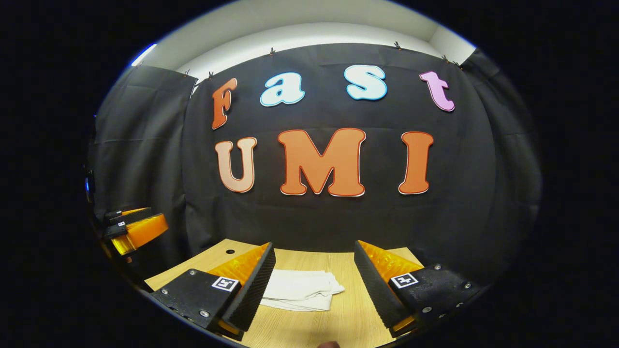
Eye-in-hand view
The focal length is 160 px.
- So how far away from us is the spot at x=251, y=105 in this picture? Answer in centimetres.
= 63.3
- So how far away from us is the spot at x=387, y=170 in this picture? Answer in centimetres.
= 56.7
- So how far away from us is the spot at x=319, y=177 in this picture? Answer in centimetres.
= 61.5
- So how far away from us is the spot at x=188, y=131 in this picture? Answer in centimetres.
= 68.0
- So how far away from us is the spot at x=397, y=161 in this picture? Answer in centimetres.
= 55.1
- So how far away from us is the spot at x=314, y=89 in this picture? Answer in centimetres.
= 56.4
